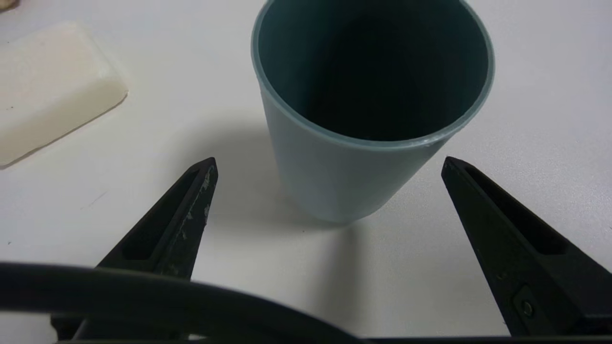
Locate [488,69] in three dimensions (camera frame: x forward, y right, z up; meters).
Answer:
(0.083, 0.051, 0.027)

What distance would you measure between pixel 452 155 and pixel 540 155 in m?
0.058

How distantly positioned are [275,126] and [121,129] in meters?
0.150

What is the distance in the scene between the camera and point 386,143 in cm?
7.6

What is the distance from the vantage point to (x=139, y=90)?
20.8 centimetres

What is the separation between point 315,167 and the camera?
98 mm

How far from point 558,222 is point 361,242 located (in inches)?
4.62

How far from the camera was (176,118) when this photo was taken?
200mm

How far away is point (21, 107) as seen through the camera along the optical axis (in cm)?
17.2

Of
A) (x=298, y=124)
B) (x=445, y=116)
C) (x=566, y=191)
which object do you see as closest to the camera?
(x=298, y=124)

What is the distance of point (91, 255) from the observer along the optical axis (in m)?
0.167

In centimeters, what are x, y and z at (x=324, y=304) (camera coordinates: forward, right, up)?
(16.0, 1.1, -7.0)

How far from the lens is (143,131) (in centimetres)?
19.6

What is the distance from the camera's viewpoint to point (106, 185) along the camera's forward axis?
0.182 meters

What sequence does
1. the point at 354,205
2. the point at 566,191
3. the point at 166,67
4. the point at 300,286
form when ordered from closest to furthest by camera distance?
the point at 354,205 → the point at 300,286 → the point at 566,191 → the point at 166,67

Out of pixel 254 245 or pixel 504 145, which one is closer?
pixel 254 245

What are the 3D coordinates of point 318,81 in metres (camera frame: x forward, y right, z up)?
(0.146, 0.007, 0.042)

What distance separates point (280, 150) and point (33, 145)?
173mm

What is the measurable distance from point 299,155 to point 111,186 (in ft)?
0.466

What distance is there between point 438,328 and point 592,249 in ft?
0.337

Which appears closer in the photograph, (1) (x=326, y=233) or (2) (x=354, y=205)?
(2) (x=354, y=205)

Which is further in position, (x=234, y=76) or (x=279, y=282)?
(x=234, y=76)

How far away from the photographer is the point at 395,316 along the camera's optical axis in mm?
158
